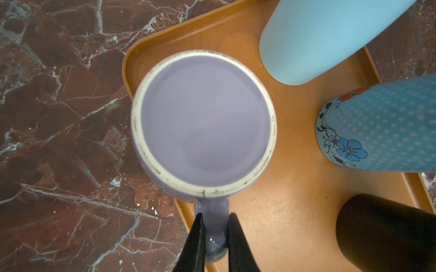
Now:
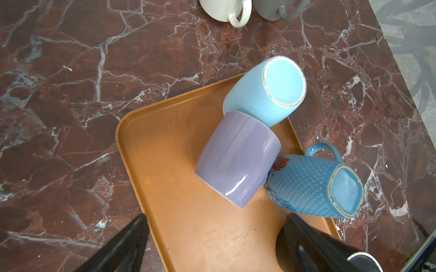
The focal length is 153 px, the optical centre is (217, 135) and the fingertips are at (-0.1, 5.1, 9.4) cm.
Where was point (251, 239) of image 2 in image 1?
[302, 214]
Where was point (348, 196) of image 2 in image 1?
out of view
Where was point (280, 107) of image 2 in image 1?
out of view
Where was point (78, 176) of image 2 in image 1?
[86, 126]
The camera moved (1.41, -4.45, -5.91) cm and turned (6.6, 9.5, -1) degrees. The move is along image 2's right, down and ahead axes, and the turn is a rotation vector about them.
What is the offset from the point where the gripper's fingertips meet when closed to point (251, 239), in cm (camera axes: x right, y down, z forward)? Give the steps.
In image 1: (302, 214)
Lens distortion: small
With the camera's turn undone = (302, 214) rotated by (-6.6, -9.5, 1) degrees = (274, 232)
Parallax in x = 274 - 251 = 23 px
Pixels from centre = 274 - 217 = 57 px
Depth = (focal length * move right - pixels from centre * move ahead) / parallax = (153 * 1.41 - 57 * (-5.91)) / 23 = (215.73 - (-336.87)) / 23 = 552.6 / 23 = 24.0 cm
Right of the camera ≈ 5.4 cm
Down from the camera ≈ 15.4 cm
Offset = (right, down, depth) - fingertips = (5.4, 15.4, 24.0) - (-0.1, 5.1, 9.4) = (5.5, 10.3, 14.6) cm
Between the fingers? no
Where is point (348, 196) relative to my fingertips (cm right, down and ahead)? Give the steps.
In image 1: out of view, so can't triangulate
Depth ≈ 16.9 cm
Right of the camera ≈ 14.5 cm
Down from the camera ≈ 6.3 cm
Offset = (right, down, depth) - fingertips = (14.5, 6.3, 16.9) - (-0.1, 5.1, 9.4) = (14.6, 1.2, 7.5) cm
Between the fingers? no
